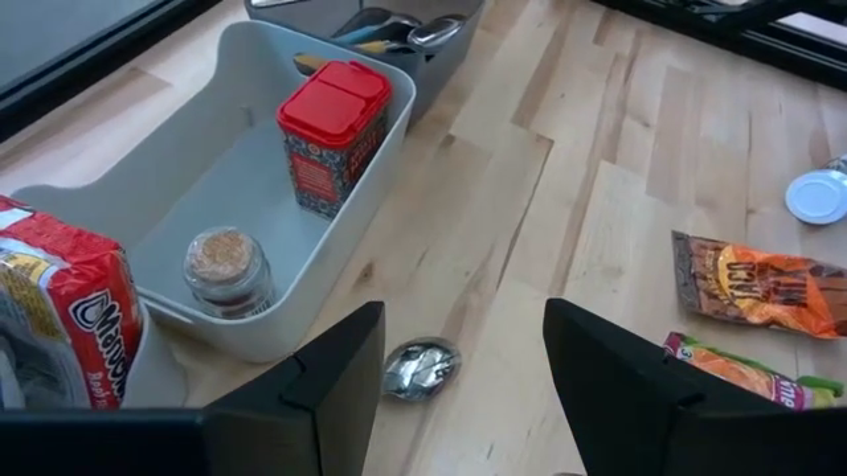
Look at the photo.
1. If someone said the camera shows the ramen packet at (743,284) on the gripper's right, would you agree or disagree?
agree
2. Which image half, right or left, should the arm drop a lid in so it is on the other side from the part of the white bin at (201,179)?
right
3. Could the gripper sweep through the whole right half of the photo and hit the ramen packet at (743,284)?
yes
4. Should the operator aim the camera further left or right to push the white bin at (201,179) out of the frame sooner?
right
